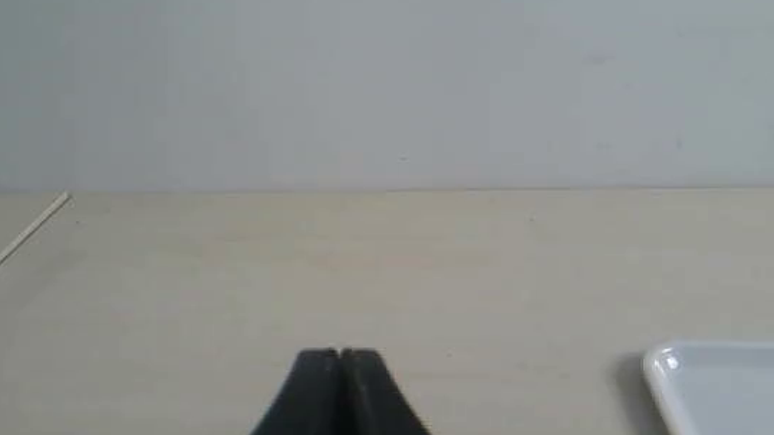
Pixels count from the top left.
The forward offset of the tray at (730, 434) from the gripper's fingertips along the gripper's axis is 23 centimetres.
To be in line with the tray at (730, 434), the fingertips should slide 21 centimetres right.
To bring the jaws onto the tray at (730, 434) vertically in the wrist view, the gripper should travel 18 centimetres down.
